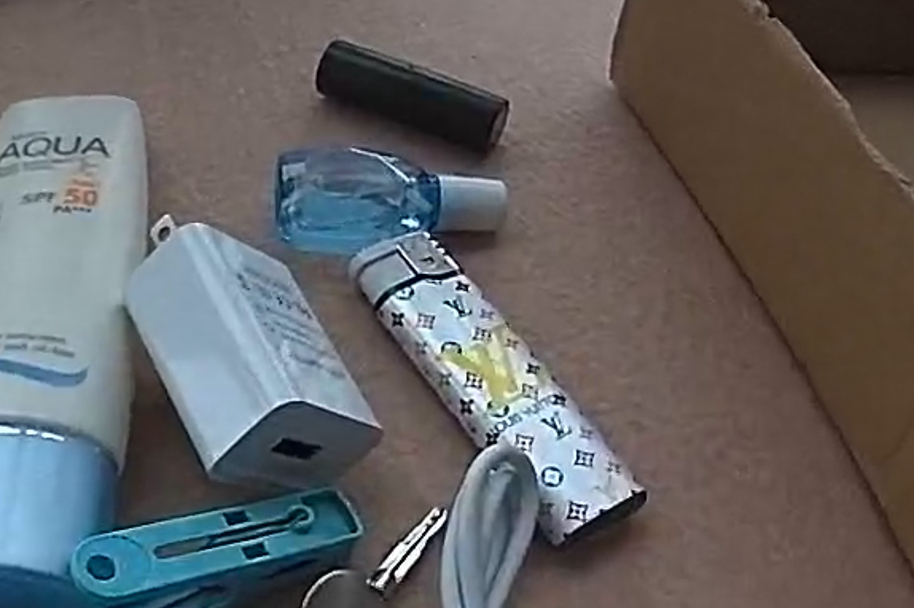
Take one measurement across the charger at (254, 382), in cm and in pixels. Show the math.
Real span: about 5.8 cm
Edge pixels: (161, 225), (315, 485)
Span in the image = sqrt((315 - 161)^2 + (485 - 225)^2) = 302 px
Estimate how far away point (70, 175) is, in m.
0.206
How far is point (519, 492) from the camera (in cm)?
17.9
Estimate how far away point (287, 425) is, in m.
0.167
